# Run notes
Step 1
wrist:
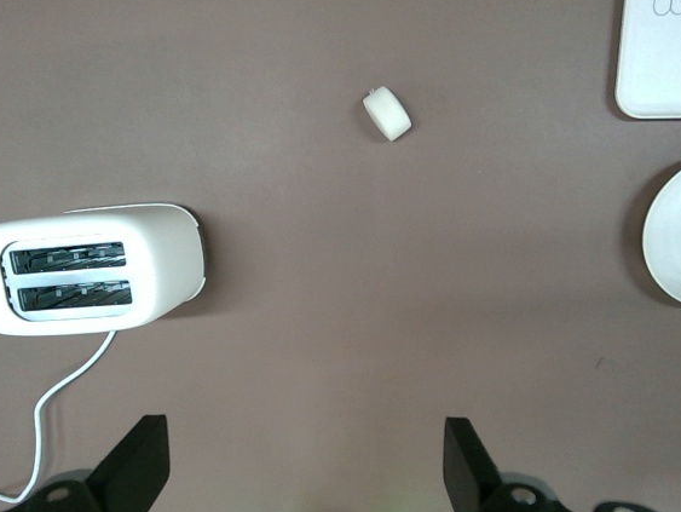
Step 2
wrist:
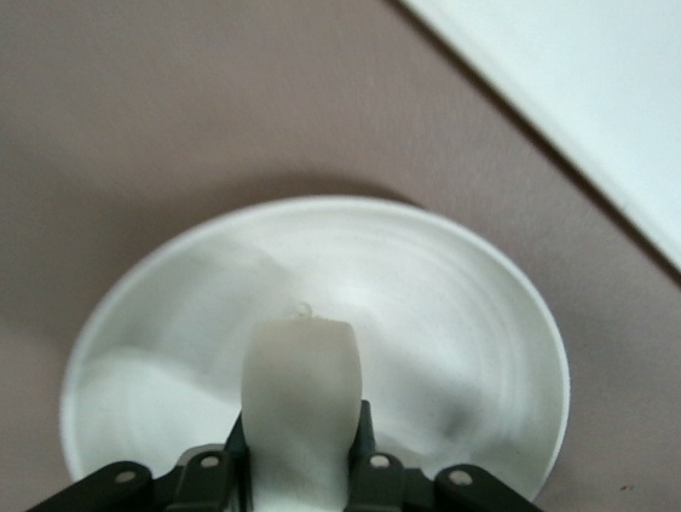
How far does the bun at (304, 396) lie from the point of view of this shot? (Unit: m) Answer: 0.124 metres or so.
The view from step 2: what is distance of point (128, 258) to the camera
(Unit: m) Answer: 0.174 metres from the camera.
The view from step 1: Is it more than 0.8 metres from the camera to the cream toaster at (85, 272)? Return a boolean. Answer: false
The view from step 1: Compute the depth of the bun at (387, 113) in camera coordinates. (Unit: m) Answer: 0.575 metres.
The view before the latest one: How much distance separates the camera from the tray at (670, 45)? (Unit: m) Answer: About 0.578 metres.
